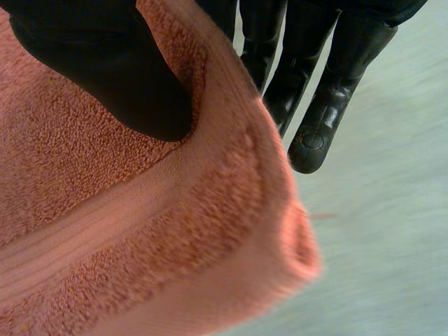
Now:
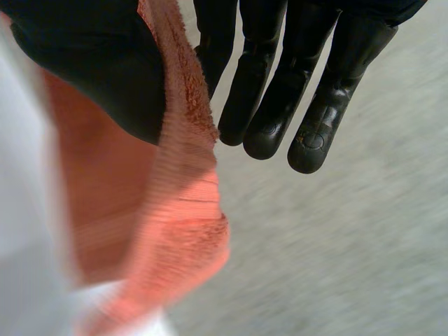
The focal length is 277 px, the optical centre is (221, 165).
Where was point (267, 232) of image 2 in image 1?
[324, 235]
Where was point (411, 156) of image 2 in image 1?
out of view
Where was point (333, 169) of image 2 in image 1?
[411, 179]
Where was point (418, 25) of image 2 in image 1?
out of view
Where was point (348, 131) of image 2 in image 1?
[438, 140]
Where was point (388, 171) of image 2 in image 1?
out of view
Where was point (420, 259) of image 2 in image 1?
out of view
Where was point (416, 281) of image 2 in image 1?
out of view
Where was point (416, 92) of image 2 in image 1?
out of view
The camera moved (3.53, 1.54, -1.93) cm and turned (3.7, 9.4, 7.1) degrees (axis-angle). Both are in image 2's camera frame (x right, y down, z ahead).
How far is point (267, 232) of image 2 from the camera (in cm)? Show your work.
In image 1: (324, 235)
Lens distortion: small
Without the rotation = (324, 235) rotated by (-3.7, -9.4, -7.1) degrees = (285, 240)
Shift in x = 285 − 267 = 18 px
Pixels from centre = 285 − 221 = 64 px
Depth = (focal length × move right − pixels from centre × move ahead) ÷ shift = (277 × 3.53 − 64 × (-1.93)) ÷ 18 = (977.81 − (-123.52)) ÷ 18 = 1101.33 ÷ 18 = 61.2 cm
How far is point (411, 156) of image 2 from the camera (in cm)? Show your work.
In image 1: out of view, so can't triangulate
Estimated depth ≈ 58.1 cm
